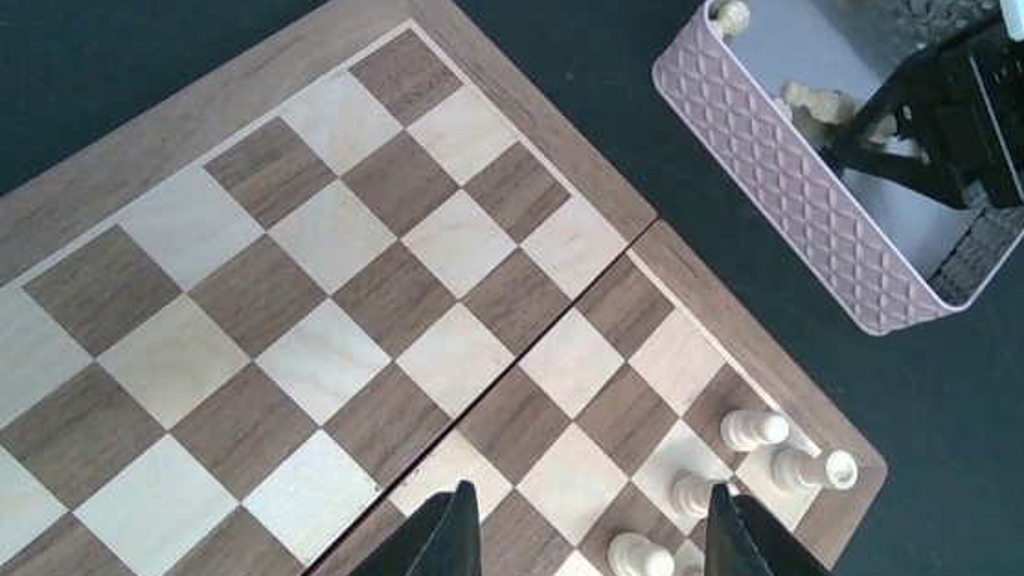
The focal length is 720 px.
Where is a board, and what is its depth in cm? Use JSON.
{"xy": [333, 236], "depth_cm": 24.2}
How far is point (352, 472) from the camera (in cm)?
22.5
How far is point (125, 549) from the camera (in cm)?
19.9
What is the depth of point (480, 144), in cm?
27.0
